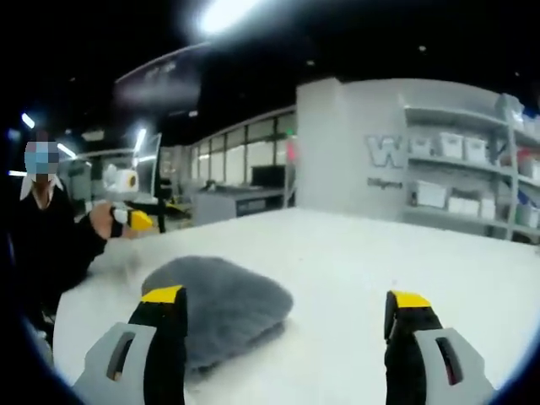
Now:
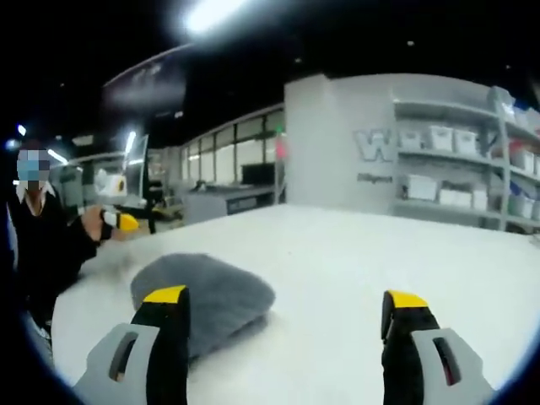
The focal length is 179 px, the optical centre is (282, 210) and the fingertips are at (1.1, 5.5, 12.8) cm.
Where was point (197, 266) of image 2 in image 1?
[212, 269]
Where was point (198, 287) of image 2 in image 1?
[213, 292]
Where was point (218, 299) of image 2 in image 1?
[235, 305]
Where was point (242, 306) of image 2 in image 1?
[259, 312]
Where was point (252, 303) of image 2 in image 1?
[270, 309]
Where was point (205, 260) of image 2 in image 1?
[220, 263]
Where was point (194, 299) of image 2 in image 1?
[208, 305]
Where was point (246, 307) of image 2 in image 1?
[263, 313]
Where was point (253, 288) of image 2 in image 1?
[271, 294]
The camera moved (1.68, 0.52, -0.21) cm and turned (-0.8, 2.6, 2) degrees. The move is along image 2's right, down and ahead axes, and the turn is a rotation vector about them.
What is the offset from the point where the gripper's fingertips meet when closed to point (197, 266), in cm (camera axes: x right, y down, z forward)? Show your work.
Same point in image 1: (212, 269)
Lens distortion: too large to triangulate
Depth by eye ~ 24.7 cm
Right of the camera ~ -13.1 cm
Down from the camera ~ 8.6 cm
Offset = (right, down, depth) - fingertips = (-13.1, 8.6, 24.7) - (1.1, 5.5, 12.8) = (-14.2, 3.1, 11.9) cm
Is that point where the fingertips would close? no
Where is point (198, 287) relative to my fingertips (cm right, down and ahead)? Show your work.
Same point in image 1: (213, 292)
Lens distortion: too large to triangulate
Depth by eye ~ 19.9 cm
Right of the camera ~ -10.8 cm
Down from the camera ~ 9.9 cm
Offset = (right, down, depth) - fingertips = (-10.8, 9.9, 19.9) - (1.1, 5.5, 12.8) = (-11.9, 4.4, 7.1) cm
Is that point where the fingertips would close? no
